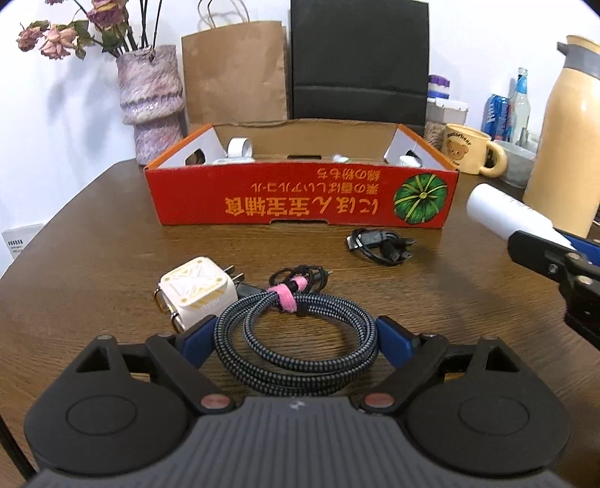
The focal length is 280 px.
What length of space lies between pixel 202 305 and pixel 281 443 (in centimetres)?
13.5

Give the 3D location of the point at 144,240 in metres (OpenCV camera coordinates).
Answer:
(-0.172, -0.012, 0.279)

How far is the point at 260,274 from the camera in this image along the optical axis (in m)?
0.233

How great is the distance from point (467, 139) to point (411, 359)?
490 millimetres

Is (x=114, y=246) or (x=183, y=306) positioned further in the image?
(x=114, y=246)

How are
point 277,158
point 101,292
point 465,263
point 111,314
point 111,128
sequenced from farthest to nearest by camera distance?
point 111,128
point 277,158
point 465,263
point 101,292
point 111,314

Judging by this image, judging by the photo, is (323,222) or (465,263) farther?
(323,222)

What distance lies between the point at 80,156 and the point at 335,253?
29.23 inches

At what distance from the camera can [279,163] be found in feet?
0.815

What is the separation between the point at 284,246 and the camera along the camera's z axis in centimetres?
26.4

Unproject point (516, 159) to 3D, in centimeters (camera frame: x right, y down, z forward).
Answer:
(39.8, -16.6, 37.6)

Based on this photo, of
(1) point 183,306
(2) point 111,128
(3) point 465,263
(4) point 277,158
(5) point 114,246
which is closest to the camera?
(1) point 183,306

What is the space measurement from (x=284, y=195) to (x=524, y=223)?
0.689ft

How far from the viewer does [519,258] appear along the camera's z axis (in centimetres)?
12.4

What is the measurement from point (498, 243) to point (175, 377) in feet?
1.102

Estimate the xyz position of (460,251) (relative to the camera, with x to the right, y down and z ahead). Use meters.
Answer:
(0.167, 0.001, 0.255)

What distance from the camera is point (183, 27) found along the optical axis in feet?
1.370

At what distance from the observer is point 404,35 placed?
0.367 metres

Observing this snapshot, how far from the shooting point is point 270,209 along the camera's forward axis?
0.281m

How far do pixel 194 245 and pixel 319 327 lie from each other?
0.155m

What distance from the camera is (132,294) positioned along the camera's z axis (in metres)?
0.213

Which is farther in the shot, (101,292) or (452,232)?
(452,232)

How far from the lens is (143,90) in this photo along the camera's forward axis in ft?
1.278
